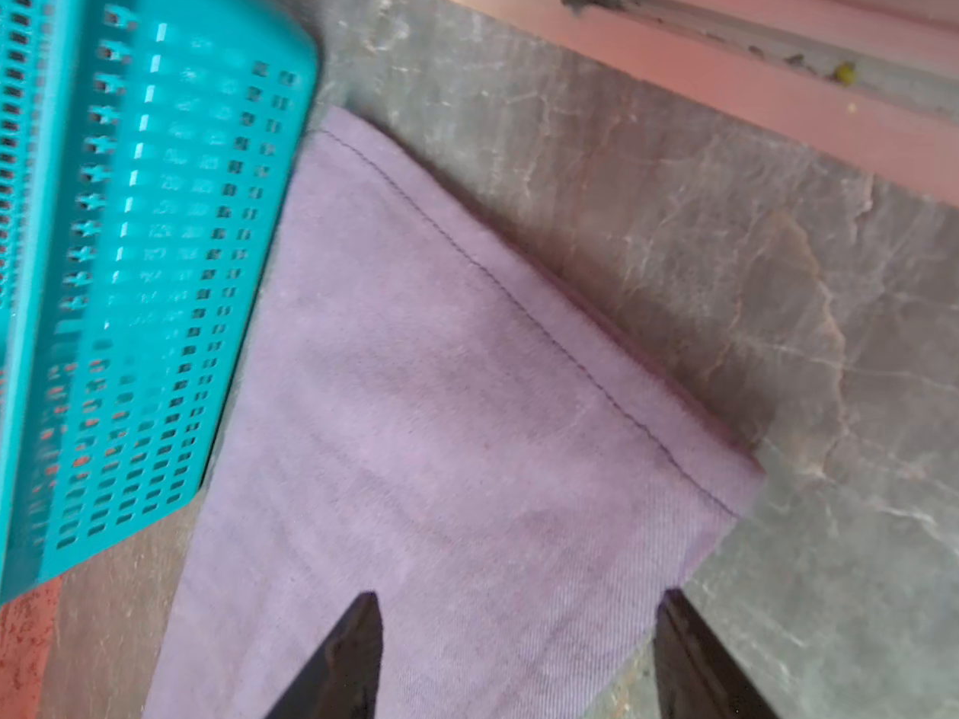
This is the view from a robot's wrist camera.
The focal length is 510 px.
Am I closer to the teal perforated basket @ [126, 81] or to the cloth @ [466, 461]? the cloth
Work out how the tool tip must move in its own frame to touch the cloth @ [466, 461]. left: 0.018 m, down: 0.036 m and forward: 0.089 m
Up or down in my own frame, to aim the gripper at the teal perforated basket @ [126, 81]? up
